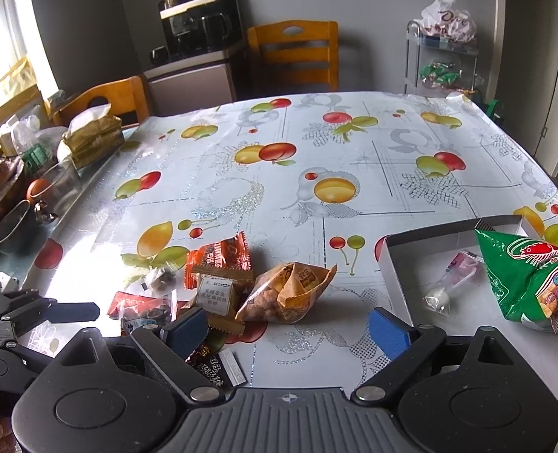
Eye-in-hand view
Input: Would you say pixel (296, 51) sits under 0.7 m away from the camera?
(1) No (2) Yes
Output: (1) No
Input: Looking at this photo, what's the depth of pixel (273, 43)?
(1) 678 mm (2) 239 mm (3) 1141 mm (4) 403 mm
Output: (3) 1141 mm
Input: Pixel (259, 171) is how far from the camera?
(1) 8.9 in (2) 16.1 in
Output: (2) 16.1 in
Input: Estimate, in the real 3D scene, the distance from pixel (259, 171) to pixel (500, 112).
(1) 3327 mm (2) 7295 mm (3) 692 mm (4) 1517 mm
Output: (4) 1517 mm
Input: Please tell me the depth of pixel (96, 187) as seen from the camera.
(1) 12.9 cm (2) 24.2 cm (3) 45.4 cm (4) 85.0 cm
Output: (3) 45.4 cm
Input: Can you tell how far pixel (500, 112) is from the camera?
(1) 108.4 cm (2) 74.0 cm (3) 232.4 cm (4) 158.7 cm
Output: (1) 108.4 cm
